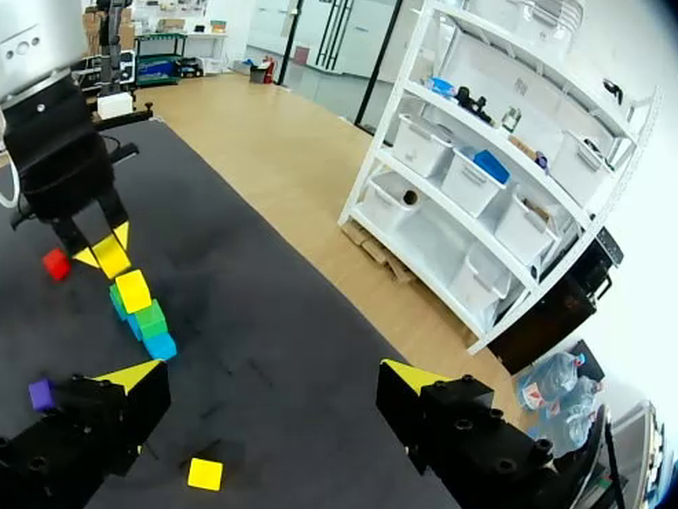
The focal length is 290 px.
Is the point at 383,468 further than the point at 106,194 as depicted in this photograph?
Yes

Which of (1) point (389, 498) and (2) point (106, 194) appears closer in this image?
(2) point (106, 194)

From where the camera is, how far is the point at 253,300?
0.387 m

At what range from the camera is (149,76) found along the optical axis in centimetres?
237.0

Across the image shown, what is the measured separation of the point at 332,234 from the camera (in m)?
1.666

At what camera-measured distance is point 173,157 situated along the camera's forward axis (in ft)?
1.809

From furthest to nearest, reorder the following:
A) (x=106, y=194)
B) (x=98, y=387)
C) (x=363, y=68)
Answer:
(x=363, y=68)
(x=106, y=194)
(x=98, y=387)

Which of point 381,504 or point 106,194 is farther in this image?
point 381,504

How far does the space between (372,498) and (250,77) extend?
4134 millimetres

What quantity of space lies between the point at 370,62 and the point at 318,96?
2.810ft

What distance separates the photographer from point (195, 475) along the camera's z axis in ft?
0.617

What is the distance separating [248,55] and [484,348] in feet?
14.641

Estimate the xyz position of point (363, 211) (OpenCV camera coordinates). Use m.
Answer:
(0.145, -0.246, 1.653)

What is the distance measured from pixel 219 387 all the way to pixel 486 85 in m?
1.810

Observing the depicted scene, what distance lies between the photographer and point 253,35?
10.433 feet

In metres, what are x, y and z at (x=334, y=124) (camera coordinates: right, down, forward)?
(-0.001, -1.414, 2.960)

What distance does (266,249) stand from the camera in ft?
1.507

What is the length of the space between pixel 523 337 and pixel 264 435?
60.93 inches

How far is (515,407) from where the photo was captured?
4.095 ft

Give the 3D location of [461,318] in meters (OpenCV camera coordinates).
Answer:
(0.656, 0.325, 1.416)

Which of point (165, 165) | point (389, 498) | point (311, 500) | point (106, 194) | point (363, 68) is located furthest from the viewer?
point (363, 68)

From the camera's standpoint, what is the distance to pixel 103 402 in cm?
5.0

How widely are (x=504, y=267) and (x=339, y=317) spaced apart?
51.66 inches
